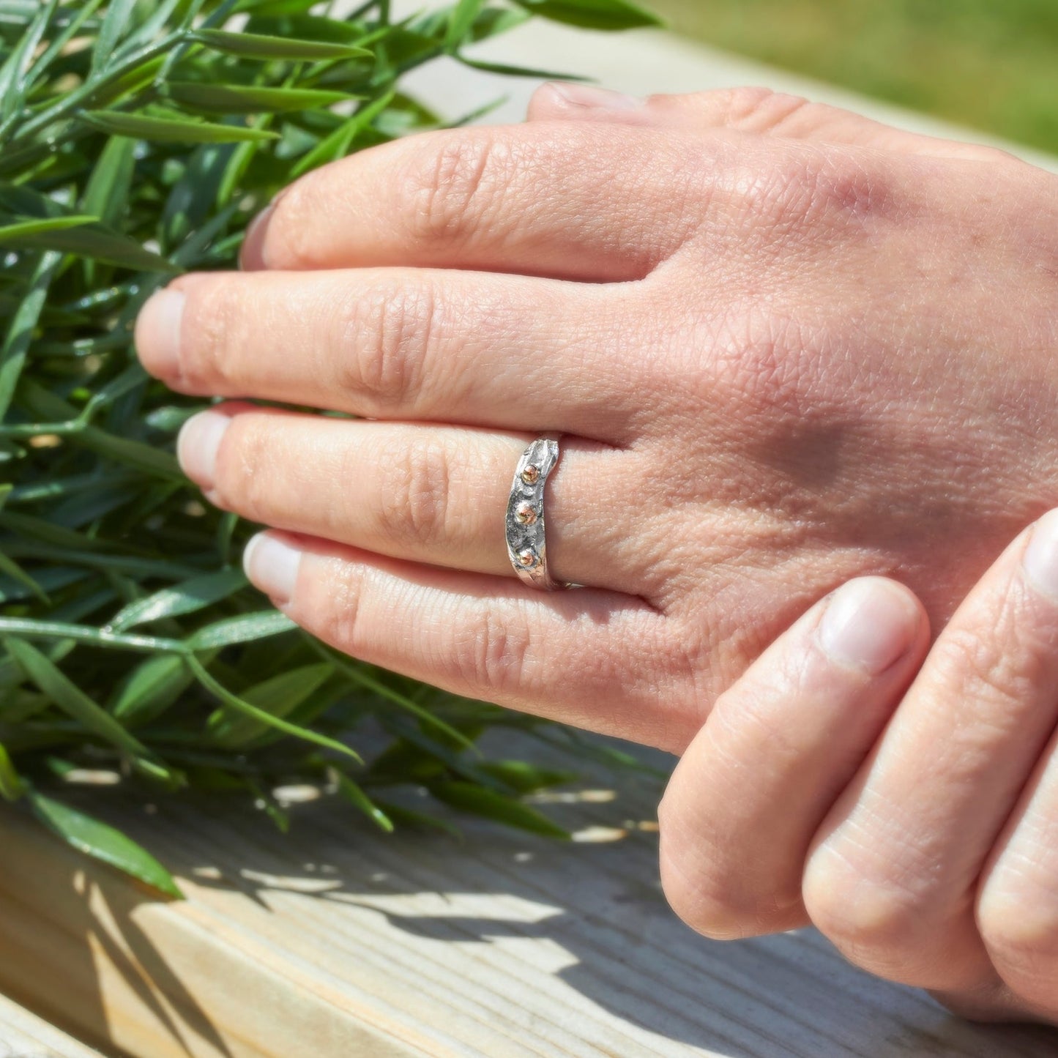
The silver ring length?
About 20mm
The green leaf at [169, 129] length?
About 28mm
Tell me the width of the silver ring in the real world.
About 5mm
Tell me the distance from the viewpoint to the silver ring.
About 270mm
